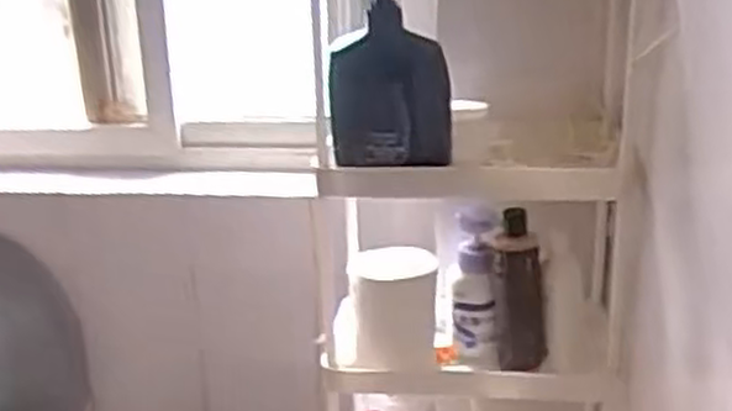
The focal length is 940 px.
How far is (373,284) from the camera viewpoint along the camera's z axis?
1011 millimetres

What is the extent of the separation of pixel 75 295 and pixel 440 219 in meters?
0.785

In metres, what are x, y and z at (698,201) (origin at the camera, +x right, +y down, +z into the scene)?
(0.355, -0.004, 0.996)

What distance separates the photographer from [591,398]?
993 millimetres

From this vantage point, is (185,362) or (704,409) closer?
(704,409)

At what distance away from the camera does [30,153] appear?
1.613 meters

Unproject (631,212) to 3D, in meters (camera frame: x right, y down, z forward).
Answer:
(0.280, 0.008, 0.984)

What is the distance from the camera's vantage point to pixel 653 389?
1056 millimetres

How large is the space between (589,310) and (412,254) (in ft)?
0.778

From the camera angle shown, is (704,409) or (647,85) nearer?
(647,85)

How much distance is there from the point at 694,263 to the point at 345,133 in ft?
1.337

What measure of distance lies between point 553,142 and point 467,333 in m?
0.247

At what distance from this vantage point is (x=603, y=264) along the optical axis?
1130 mm

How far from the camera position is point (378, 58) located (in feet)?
3.076

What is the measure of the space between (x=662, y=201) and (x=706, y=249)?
88 mm

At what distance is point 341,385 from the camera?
103.0cm

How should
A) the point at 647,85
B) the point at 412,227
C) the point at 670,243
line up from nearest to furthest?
1. the point at 647,85
2. the point at 670,243
3. the point at 412,227

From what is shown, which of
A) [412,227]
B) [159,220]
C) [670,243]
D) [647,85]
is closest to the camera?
[647,85]

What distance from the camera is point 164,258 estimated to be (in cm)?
156.0

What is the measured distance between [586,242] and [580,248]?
0.012 m

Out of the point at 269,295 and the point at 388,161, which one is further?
the point at 269,295

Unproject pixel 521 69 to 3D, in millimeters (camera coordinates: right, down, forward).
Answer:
(182, -159, 1103)

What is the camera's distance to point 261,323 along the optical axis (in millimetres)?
1579
